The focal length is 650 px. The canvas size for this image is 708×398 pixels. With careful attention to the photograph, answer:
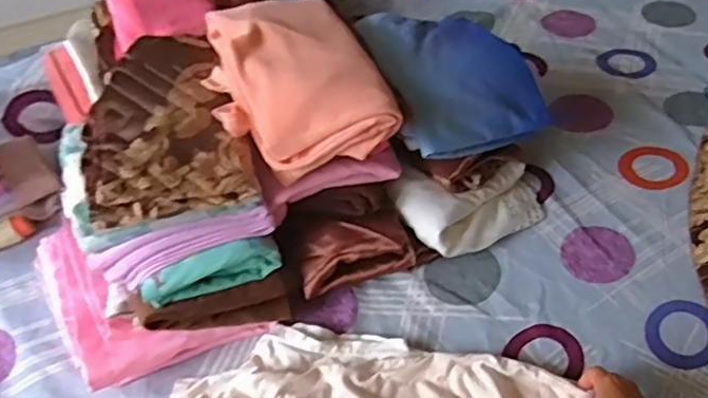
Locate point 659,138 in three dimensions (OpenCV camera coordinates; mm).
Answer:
(438, -90, 879)

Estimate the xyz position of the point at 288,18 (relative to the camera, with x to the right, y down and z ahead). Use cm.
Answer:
(-5.9, -18.3, 73.5)

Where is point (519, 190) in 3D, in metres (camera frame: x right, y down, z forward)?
(0.216, -0.012, 0.829)

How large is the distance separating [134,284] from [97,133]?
0.147 meters

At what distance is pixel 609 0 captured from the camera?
1.134 m

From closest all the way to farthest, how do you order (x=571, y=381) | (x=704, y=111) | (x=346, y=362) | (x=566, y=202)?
(x=571, y=381)
(x=346, y=362)
(x=566, y=202)
(x=704, y=111)

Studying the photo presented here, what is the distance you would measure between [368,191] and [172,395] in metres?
0.293

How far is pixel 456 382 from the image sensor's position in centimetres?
66.1

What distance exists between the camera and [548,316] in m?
0.706

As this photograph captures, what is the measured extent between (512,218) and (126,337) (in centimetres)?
44.3

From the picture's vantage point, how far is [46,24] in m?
1.833

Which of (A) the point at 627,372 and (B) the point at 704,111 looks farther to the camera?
(B) the point at 704,111

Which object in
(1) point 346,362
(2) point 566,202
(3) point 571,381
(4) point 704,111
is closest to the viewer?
(3) point 571,381

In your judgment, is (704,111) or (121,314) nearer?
(121,314)

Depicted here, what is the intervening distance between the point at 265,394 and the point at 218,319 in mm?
92

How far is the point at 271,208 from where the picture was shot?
2.368ft

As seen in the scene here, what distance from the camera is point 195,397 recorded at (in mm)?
701

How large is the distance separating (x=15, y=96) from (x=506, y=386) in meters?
0.795

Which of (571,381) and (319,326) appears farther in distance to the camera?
(319,326)

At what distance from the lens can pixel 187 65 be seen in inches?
29.27

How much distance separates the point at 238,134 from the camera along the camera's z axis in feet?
2.265

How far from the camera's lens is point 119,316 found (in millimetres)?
720

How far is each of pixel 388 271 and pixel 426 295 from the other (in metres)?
0.052
